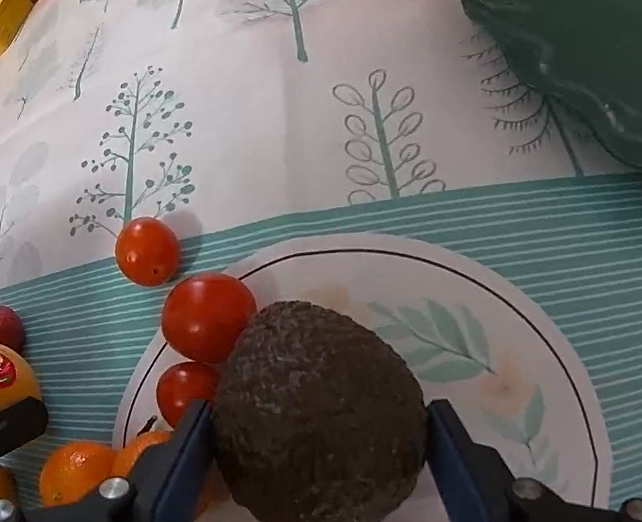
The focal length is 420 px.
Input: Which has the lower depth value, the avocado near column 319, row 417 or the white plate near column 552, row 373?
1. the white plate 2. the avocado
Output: 2
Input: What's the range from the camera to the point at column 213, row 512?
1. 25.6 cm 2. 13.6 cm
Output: 2
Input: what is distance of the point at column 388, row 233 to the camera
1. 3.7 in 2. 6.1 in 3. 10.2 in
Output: 2
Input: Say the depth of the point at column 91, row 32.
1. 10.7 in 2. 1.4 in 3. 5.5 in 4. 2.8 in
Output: 1
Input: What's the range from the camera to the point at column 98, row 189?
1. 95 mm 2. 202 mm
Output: 2
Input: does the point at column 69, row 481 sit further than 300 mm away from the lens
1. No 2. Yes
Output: 1
